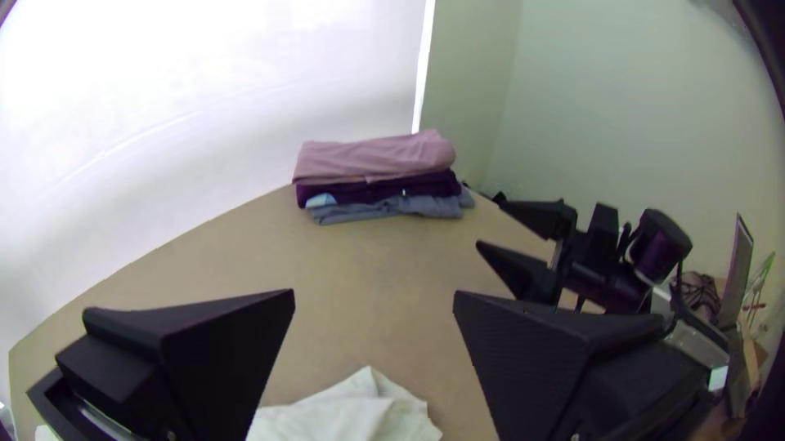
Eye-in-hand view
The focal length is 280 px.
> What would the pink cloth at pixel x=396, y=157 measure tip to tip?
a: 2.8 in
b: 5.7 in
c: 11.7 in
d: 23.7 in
c
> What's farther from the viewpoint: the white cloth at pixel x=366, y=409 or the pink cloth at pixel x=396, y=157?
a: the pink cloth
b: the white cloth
a
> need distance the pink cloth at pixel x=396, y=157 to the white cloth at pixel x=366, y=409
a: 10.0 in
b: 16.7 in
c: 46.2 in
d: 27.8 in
b
